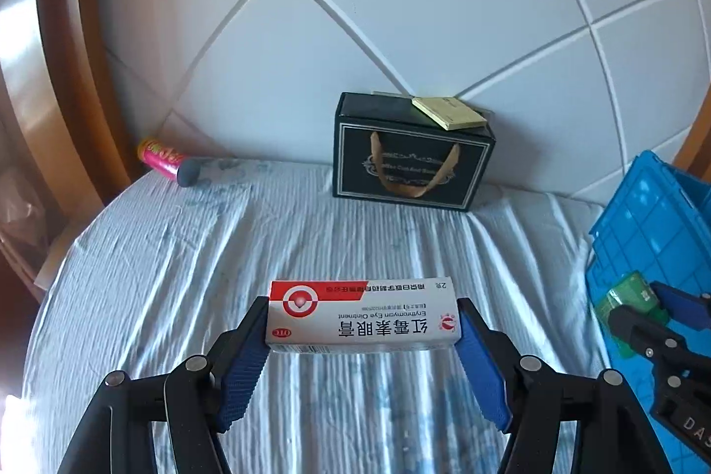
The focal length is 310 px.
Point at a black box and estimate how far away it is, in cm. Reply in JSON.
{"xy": [415, 152], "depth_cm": 51.6}
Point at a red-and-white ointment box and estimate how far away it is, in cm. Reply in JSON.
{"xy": [319, 317], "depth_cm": 10.4}
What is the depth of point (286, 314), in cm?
10.4
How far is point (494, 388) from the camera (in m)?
0.069
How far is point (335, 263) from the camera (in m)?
0.503
